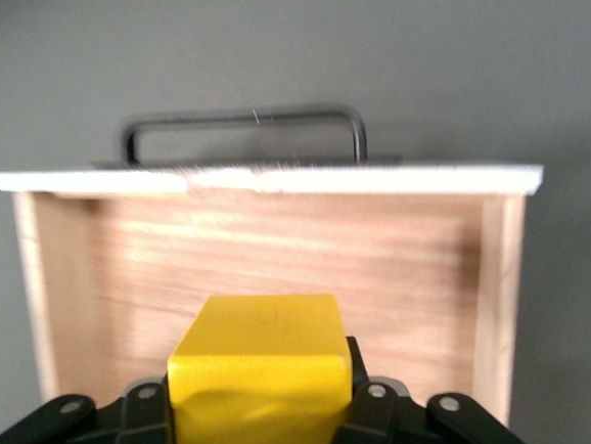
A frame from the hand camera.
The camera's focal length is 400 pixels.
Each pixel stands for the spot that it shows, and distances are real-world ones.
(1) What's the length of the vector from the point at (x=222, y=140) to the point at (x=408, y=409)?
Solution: It's about 31.7 cm.
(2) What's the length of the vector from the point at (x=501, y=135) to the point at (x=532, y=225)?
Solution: It's about 8.5 cm.
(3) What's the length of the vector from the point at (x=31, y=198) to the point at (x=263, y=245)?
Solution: It's about 18.6 cm.
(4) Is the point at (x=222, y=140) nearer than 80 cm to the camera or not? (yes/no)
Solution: yes
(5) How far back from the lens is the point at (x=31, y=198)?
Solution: The point at (x=31, y=198) sits about 30.6 cm away.
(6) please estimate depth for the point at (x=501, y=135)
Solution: It's roughly 33.3 cm from the lens.
